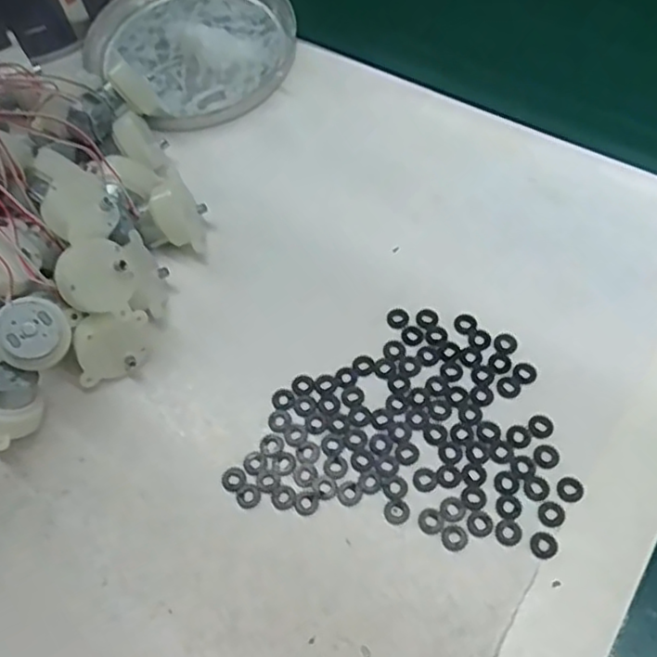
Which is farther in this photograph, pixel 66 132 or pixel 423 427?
pixel 66 132

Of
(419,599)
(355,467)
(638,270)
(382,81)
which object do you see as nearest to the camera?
(419,599)

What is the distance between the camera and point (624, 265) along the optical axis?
0.322 m

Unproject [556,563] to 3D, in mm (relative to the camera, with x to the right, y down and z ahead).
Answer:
(92, 95, 263)

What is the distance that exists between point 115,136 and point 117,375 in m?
0.134

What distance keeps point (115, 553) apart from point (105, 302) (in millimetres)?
109

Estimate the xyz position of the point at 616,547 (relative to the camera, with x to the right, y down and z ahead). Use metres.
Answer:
(0.117, 0.089, 0.265)

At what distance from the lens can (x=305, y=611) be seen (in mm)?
261

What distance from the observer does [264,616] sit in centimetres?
26.2

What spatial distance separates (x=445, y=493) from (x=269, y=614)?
88mm

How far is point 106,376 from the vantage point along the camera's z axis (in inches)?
12.23

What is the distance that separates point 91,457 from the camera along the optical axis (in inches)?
11.87

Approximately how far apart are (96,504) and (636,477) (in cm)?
23.5

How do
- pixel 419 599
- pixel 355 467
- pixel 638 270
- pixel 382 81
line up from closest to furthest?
pixel 419 599, pixel 355 467, pixel 638 270, pixel 382 81

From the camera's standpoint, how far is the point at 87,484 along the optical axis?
0.297m

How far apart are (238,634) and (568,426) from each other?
0.165m

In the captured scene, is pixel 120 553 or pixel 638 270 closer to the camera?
pixel 120 553

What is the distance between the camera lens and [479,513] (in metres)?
0.274

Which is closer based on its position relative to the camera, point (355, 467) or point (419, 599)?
point (419, 599)

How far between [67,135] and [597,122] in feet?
2.670

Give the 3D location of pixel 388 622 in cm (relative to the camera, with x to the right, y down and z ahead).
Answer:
(2.4, 11.7, 25.8)

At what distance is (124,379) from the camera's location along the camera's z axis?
316 millimetres

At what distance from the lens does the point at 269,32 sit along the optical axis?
1.409ft
